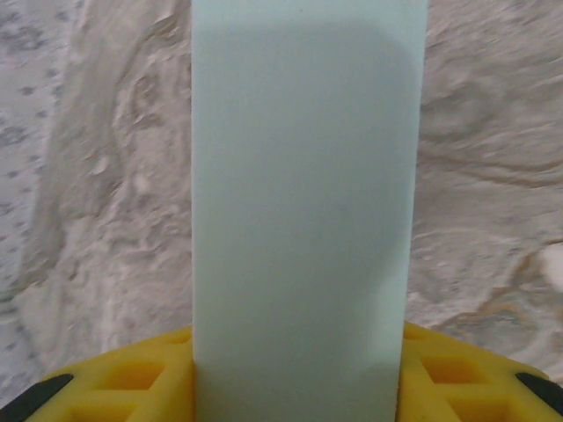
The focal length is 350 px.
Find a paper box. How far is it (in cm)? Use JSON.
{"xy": [303, 193], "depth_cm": 6.2}
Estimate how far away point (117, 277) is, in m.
0.338
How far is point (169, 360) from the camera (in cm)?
6.9
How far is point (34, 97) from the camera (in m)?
0.381
